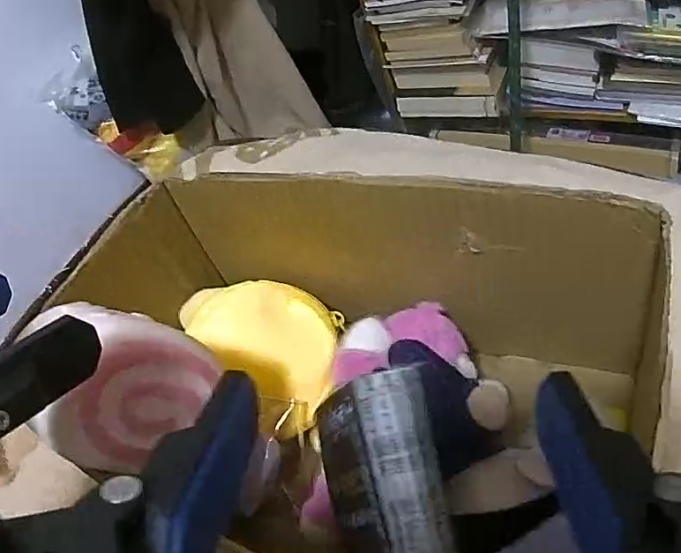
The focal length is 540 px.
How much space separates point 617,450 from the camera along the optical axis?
8.3 centimetres

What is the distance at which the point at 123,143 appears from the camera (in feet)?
3.449

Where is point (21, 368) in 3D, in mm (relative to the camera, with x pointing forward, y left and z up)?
(120, 81, -24)

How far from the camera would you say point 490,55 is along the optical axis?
0.889 m

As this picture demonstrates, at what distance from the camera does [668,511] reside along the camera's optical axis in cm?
6.7

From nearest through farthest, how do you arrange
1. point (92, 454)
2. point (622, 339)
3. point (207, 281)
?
point (92, 454) < point (622, 339) < point (207, 281)

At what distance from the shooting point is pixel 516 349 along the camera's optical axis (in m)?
0.250

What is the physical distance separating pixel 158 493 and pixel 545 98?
97.1 centimetres

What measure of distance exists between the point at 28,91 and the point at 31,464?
95.0cm

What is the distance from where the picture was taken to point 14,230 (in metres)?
1.054

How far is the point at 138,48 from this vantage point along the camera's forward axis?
2.914 ft

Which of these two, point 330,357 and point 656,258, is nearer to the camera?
point 656,258

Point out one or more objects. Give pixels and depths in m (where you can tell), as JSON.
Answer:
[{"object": "pink plush", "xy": [400, 333], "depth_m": 0.226}, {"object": "dark grey printed cylinder", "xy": [392, 485]}, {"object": "yellow plush", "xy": [259, 341], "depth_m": 0.260}, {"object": "cardboard box", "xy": [419, 197], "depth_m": 0.208}, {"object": "pink swirl roll cushion", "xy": [135, 395], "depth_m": 0.165}]

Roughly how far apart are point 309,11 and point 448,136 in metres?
0.388

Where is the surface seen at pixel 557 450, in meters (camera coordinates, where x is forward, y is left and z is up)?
(0.098, -0.042, -0.035)

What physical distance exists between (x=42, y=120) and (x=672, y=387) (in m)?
1.210

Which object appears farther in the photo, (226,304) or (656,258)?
(226,304)

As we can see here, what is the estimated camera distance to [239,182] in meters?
0.250
